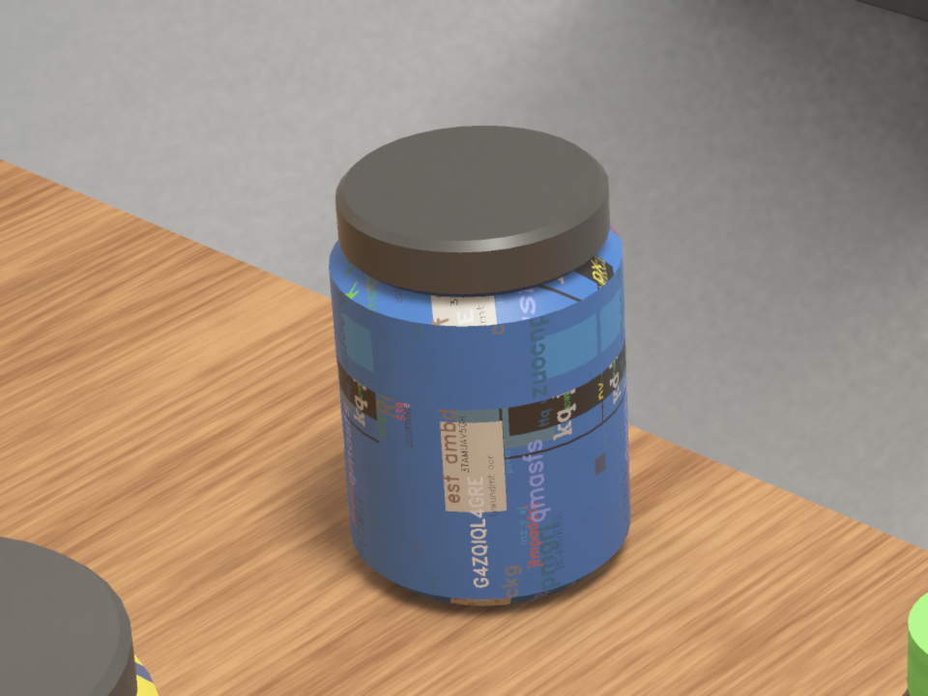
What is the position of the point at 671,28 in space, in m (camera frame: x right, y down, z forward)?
(0.190, -0.293, 2.893)

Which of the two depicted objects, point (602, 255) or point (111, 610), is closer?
point (111, 610)

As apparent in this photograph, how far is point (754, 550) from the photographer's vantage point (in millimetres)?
800

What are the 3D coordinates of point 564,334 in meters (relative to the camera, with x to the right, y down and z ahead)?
(0.024, -0.003, 0.747)

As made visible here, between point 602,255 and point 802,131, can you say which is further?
point 802,131

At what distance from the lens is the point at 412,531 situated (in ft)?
2.536

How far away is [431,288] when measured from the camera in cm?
73.9

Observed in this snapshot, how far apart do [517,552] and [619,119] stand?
6.491ft

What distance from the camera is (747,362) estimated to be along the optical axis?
235.2cm

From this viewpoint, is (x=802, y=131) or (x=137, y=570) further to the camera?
(x=802, y=131)

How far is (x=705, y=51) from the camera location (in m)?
2.844

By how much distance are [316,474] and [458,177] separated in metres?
0.117

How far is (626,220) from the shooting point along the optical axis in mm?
2562

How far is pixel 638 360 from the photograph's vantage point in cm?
236.3

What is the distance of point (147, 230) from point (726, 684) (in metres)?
0.299

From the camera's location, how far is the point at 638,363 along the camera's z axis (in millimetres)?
2358

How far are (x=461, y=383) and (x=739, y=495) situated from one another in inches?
4.33
